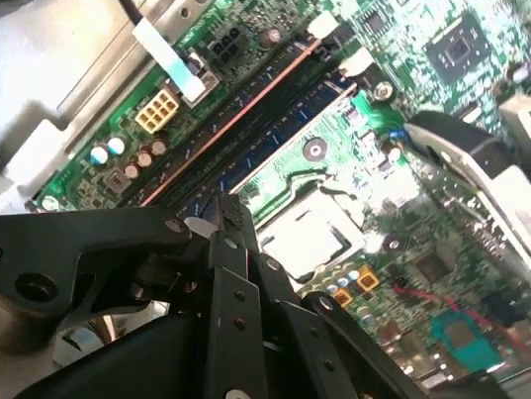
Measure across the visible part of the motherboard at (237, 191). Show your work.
Physical size ≈ 19.5 cm
Edge pixels: (41, 191), (480, 191)
Apparent size = 480 - 41 = 439 px
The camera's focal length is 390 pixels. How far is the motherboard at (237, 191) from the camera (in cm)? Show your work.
Distance from the camera = focal length × physical size / apparent size = 390 × 19.5 / 439 = 17.3 cm
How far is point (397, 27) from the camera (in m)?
0.165
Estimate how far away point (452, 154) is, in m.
0.135
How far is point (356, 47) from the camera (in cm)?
15.7
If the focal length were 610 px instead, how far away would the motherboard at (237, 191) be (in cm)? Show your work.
Distance from the camera = focal length × physical size / apparent size = 610 × 19.5 / 439 = 27.1 cm
